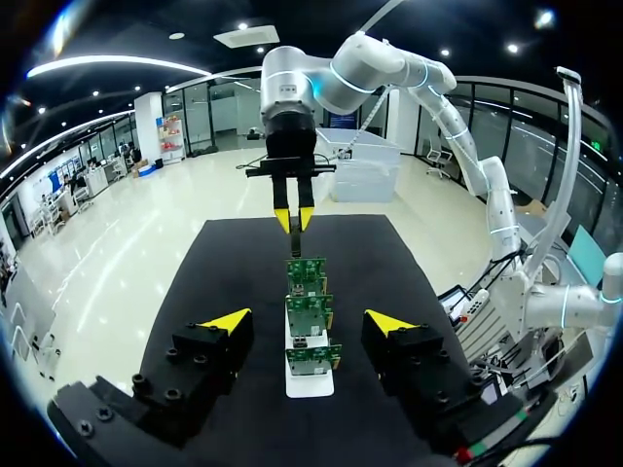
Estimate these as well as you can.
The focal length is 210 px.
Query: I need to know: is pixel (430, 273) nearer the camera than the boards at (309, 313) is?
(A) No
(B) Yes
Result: A
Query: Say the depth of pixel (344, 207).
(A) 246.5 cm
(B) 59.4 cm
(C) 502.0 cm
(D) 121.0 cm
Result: A
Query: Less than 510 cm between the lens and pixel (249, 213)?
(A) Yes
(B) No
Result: A
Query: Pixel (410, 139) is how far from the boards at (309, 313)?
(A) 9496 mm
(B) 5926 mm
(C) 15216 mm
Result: B
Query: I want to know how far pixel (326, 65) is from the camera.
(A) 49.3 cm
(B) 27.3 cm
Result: B
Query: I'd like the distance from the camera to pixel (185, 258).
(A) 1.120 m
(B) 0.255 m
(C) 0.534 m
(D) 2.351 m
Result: C
